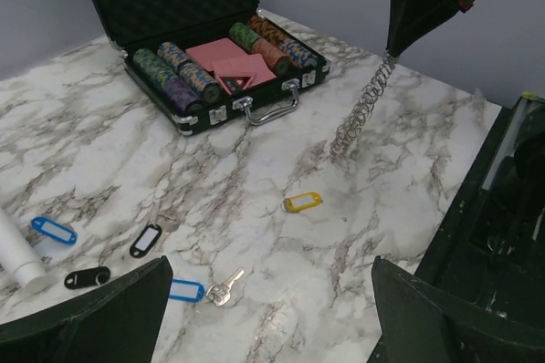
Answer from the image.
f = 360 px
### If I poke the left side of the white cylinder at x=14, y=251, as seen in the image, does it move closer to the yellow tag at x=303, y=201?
yes

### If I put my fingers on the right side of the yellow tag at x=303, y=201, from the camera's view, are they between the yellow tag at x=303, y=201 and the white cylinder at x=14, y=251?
no

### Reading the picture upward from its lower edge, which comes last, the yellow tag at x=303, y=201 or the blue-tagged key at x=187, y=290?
the yellow tag

